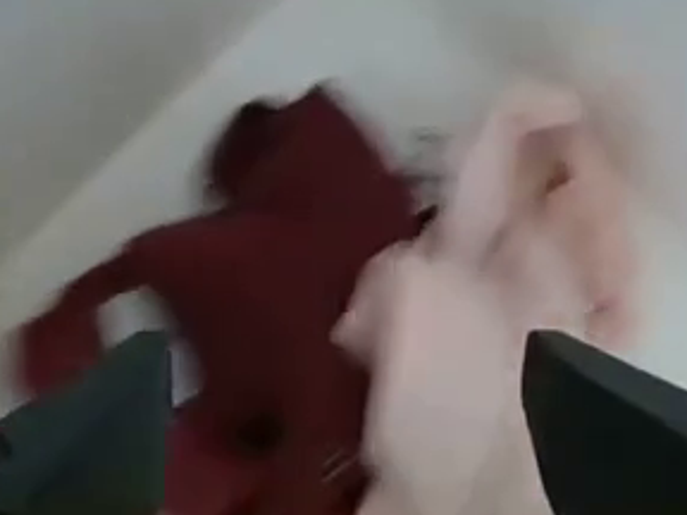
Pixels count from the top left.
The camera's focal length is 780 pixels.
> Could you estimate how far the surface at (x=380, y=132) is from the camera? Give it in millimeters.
Estimated at 373 mm.
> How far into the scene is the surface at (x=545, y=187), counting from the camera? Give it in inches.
Close to 12.7 in.
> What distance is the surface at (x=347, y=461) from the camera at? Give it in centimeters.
Maybe 27.5 cm.
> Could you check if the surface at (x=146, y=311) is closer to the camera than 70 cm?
Yep
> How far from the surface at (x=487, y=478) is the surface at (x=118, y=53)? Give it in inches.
Around 8.0 in.
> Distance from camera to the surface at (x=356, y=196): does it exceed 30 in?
Nope
